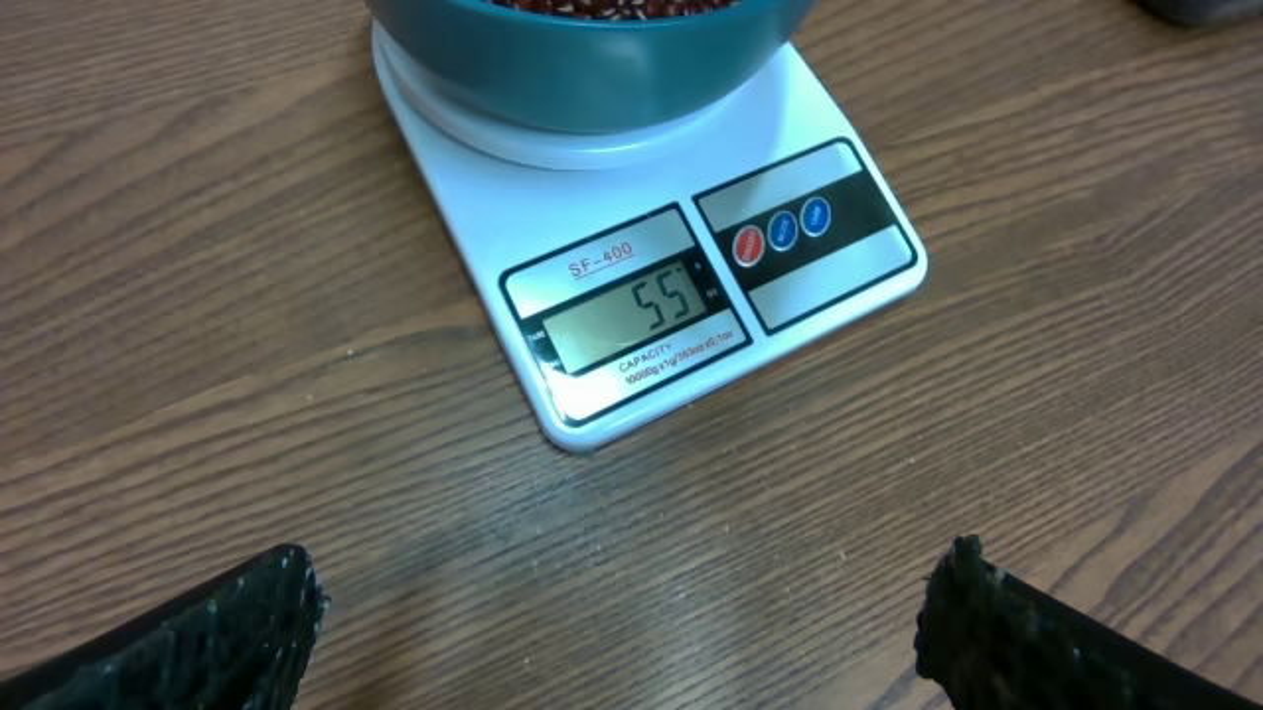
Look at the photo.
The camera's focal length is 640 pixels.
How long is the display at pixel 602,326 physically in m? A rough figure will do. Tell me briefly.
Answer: I'd say 0.05 meters.
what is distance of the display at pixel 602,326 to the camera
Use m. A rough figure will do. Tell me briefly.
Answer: Its depth is about 0.21 meters.
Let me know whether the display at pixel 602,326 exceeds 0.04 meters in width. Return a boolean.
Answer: false
